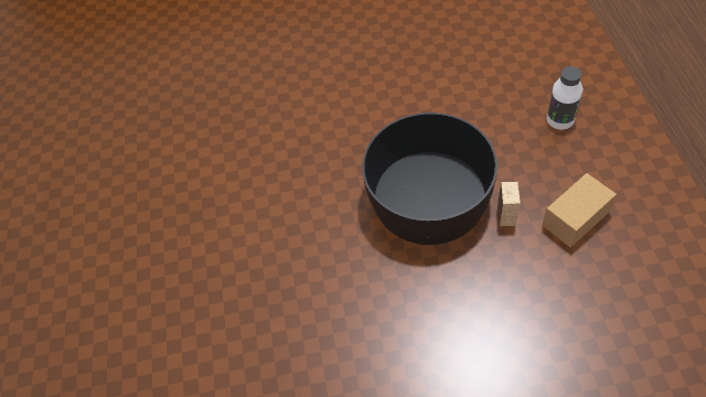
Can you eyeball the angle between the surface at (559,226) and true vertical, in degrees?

1°.

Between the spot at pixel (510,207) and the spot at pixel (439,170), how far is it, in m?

0.15m.

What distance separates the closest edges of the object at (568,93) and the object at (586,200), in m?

0.13m.

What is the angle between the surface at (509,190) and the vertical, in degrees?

90°.

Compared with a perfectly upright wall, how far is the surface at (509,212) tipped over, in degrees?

0°.

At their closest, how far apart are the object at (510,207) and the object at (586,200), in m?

0.04m.

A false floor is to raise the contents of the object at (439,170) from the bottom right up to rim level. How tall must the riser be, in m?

0.08m.

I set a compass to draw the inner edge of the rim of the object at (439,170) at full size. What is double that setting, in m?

0.19m.

